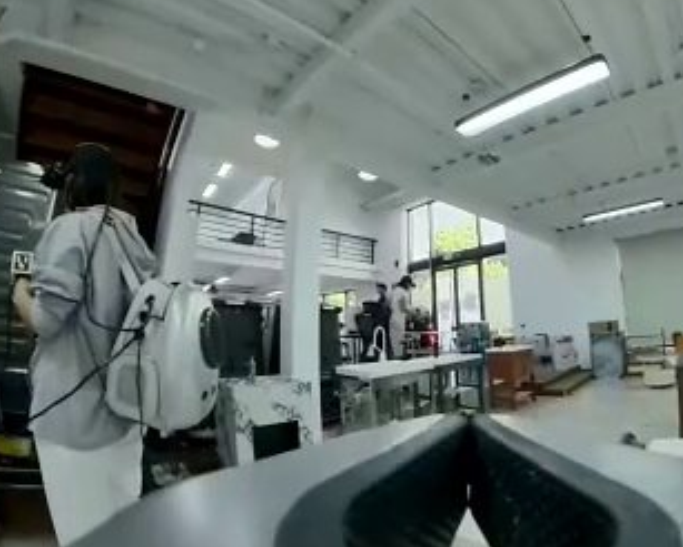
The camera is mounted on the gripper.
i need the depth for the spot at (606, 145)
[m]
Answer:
Roughly 2.70 m
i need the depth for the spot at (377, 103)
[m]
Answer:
Roughly 2.68 m
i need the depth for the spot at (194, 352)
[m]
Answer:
Roughly 0.96 m
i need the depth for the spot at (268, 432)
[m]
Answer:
Roughly 1.90 m
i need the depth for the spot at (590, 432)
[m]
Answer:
Roughly 2.46 m
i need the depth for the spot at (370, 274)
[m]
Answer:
Roughly 5.56 m
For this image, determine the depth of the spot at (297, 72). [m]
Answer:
Roughly 2.40 m
